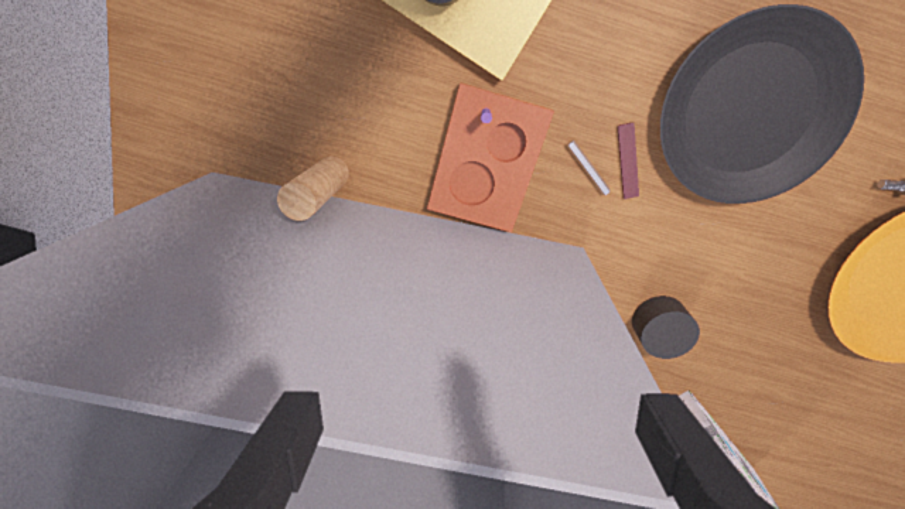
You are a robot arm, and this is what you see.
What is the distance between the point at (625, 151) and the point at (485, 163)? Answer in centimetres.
11.9 centimetres
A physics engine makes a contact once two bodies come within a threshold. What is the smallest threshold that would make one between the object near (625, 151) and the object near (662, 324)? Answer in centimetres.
10.8 centimetres
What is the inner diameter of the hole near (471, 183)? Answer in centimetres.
4.0 centimetres
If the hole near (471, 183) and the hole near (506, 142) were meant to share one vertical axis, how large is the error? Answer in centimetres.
4.5 centimetres
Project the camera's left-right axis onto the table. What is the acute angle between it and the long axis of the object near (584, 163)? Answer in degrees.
50°
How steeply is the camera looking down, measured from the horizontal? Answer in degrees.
66°
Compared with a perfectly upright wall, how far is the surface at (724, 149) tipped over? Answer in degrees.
90°
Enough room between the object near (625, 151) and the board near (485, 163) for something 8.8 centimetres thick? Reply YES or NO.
NO
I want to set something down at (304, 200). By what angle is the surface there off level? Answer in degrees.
1°
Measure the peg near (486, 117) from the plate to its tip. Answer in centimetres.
3.0 centimetres
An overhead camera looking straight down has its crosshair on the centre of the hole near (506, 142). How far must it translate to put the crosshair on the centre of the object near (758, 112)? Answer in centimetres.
19.7 centimetres
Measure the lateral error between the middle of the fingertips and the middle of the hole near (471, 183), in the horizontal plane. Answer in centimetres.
1.9 centimetres
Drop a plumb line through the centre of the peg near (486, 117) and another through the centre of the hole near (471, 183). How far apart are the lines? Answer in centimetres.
6.0 centimetres
